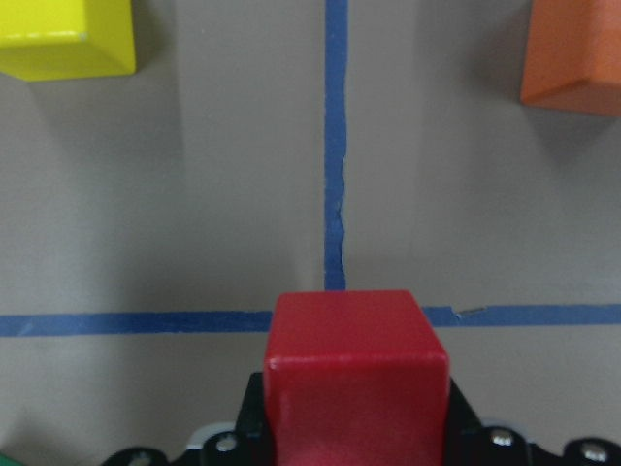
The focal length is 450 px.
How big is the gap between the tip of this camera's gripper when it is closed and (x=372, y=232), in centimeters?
7.5

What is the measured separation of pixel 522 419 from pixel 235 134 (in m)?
0.190

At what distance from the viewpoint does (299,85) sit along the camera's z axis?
0.650 feet

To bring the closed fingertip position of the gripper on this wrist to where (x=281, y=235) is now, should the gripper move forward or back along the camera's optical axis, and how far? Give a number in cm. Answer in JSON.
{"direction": "forward", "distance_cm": 4.4}

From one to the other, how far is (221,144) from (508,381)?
173mm

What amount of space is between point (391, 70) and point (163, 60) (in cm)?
9.9

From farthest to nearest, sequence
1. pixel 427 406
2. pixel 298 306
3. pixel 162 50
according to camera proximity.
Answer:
pixel 162 50, pixel 298 306, pixel 427 406

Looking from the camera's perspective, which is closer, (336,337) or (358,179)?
(336,337)

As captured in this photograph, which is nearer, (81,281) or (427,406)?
(427,406)

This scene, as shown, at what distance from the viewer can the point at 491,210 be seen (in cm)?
20.6

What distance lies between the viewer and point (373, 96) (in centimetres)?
19.9

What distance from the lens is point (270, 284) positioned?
20.6cm

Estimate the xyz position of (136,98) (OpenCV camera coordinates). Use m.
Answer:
(-0.077, -0.059, 0.196)

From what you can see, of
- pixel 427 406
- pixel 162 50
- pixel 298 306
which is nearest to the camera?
pixel 427 406

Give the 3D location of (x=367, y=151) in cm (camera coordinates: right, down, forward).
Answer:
(2.4, -3.7, 20.2)

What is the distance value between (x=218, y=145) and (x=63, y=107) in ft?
0.226

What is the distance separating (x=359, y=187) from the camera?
0.666ft

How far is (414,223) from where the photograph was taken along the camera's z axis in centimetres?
20.5

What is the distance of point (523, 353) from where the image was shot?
0.212 metres

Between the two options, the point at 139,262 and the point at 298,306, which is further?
the point at 139,262

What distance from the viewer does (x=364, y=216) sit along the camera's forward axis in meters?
0.204

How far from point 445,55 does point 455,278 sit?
0.327ft

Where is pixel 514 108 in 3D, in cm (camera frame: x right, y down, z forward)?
(9.0, -5.7, 20.2)

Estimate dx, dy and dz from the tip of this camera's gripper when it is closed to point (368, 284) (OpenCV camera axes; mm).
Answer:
(13, -34, 47)

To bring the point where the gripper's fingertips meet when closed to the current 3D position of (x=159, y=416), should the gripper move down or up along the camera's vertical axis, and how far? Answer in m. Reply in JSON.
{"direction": "down", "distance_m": 0.027}

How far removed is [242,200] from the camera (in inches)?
7.95

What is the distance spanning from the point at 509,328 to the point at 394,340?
0.367 ft
